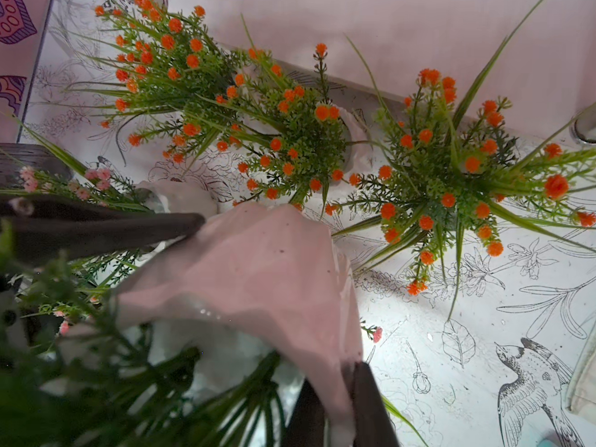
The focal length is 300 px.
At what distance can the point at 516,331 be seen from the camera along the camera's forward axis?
0.293 m

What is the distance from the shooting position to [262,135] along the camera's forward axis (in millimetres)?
238

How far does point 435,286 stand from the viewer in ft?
1.058

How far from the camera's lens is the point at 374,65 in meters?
0.278

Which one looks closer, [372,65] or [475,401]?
[372,65]

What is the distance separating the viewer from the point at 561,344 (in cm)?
27.8

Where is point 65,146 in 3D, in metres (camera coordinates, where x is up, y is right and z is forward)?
(0.117, -0.367, 0.536)

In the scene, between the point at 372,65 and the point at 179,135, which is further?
the point at 372,65

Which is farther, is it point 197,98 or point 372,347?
point 372,347

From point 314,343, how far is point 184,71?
0.227m

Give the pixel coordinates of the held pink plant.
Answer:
(249,272)

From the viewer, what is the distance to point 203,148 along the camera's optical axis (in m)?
0.254

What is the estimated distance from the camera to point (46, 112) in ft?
1.806

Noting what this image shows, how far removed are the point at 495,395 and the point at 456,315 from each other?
0.084 m

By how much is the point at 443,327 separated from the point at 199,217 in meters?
0.296

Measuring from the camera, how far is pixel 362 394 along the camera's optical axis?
8.0 cm

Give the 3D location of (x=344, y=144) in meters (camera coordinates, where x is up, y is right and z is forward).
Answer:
(0.056, 0.037, 0.227)

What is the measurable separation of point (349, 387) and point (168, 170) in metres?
0.439
